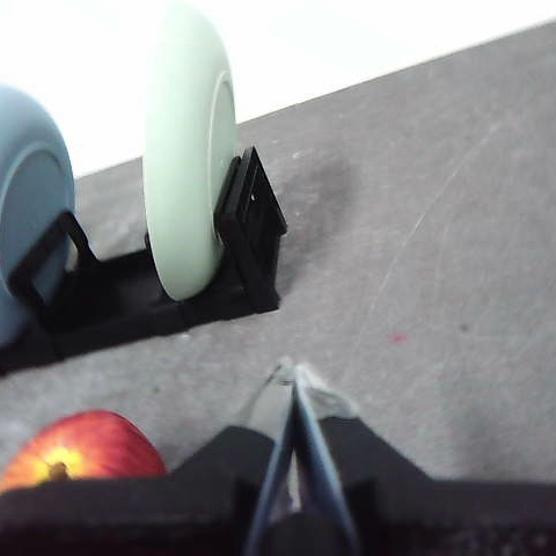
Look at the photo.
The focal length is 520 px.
Q: Across and up/down, how far is the cream yellow plate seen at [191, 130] from where the TCP is pointing in millimeters?
A: Left 57 mm, up 43 mm
Q: gripper to the apple move?? left right up down fwd back
I need it in millimeters.
A: Left 88 mm, down 79 mm, forward 73 mm
Q: how much further forward from fingertips to the cream yellow plate
I need it in millimeters.
A: 186 mm
Q: Where is the black rack seen at [112, 301] left-right relative to the gripper fingers, and how far in millimeters?
A: Left 156 mm
Q: I need the approach-axis distance from the fingertips to the black rack seen at [112, 301]. I need it in millimeters.
A: 296 mm
